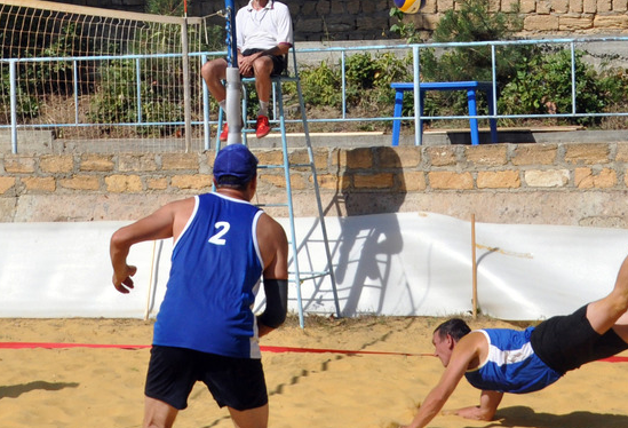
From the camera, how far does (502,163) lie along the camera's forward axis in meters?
9.59

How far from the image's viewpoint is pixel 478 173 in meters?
9.60

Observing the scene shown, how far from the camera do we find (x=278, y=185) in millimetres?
9705

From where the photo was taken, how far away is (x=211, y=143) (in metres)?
10.3

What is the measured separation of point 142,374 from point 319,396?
136cm

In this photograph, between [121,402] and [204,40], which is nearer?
[121,402]

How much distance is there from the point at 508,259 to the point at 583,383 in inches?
71.7

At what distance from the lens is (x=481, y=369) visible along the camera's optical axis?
617cm

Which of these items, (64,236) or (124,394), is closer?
(124,394)

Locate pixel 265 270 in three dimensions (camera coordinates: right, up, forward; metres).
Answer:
(-0.19, -0.22, 4.35)

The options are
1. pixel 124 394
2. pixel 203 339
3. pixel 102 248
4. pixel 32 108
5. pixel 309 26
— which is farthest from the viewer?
pixel 309 26

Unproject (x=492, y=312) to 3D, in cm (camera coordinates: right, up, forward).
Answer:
(142, -79, 893)

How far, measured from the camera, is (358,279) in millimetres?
9280

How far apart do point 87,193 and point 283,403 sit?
4.03m

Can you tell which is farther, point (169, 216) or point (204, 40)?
point (204, 40)

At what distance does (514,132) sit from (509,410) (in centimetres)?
618

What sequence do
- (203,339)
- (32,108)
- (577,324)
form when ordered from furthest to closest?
(32,108) > (577,324) > (203,339)

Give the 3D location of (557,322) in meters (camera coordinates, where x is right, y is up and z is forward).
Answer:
(1.32, -0.59, 6.09)

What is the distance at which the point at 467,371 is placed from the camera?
612 centimetres

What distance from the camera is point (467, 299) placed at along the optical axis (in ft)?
29.6

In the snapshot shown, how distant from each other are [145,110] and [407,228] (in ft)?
14.1

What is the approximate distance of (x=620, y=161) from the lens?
30.9 feet

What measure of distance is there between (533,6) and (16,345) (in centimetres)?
1153
